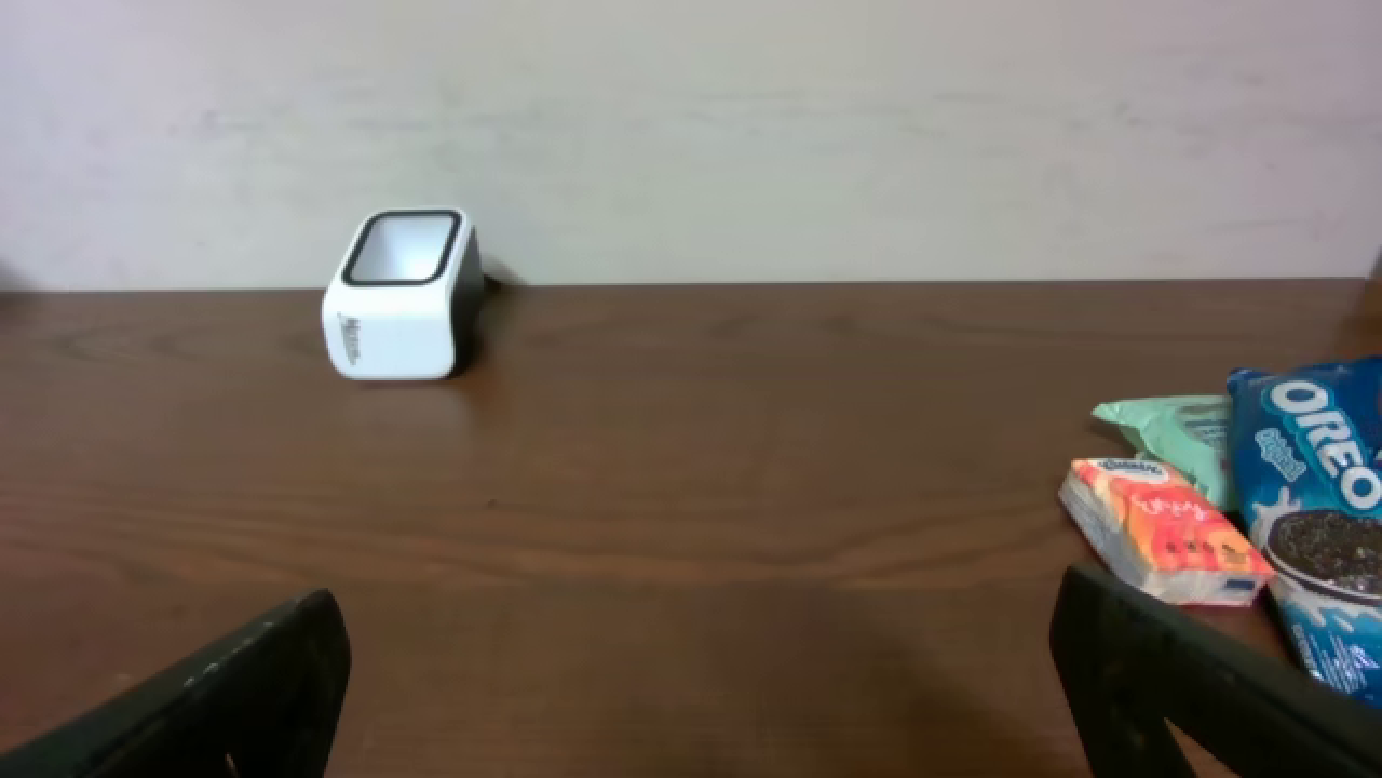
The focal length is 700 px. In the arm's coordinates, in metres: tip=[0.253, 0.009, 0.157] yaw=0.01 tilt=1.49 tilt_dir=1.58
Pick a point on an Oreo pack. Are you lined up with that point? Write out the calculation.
Oreo pack: at (1307, 418)
Going straight down, the gripper lands: below the image
Offset right in the image ≈ 0.295 m
Offset up in the image ≈ 0.219 m
Image right, in the arm's axes = (cos(yaw), sin(yaw)) = (cos(0.01), sin(0.01)) = (1.000, 0.010)
Image up, in the arm's axes = (-sin(yaw), cos(yaw)) = (-0.010, 1.000)
Move = offset right · image right + offset up · image up = 0.295 · (1.000, 0.010) + 0.219 · (-0.010, 1.000) = (0.293, 0.222) m
New position = tip + move = (0.253, 0.009) + (0.293, 0.222) = (0.546, 0.231) m
Distance to move = √(0.293² + 0.222²) = 0.368 m
Lined up (within 0.02 m)? 0.368 ≥ 0.02, so no
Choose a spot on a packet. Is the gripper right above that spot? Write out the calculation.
Packet: at (1169, 543)
Going straight down, the gripper lands: below the image
Offset right in the image ≈ 0.203 m
Offset up in the image ≈ 0.162 m
Image right, in the arm's axes = (cos(yaw), sin(yaw)) = (cos(0.01), sin(0.01)) = (1.000, 0.010)
Image up, in the arm's axes = (-sin(yaw), cos(yaw)) = (-0.010, 1.000)
Move = offset right · image right + offset up · image up = 0.203 · (1.000, 0.010) + 0.162 · (-0.010, 1.000) = (0.201, 0.164) m
New position = tip + move = (0.253, 0.009) + (0.201, 0.164) = (0.454, 0.173) m
Distance to move = √(0.201² + 0.164²) = 0.259 m
Lined up (within 0.02 m)? 0.259 ≥ 0.02, so no
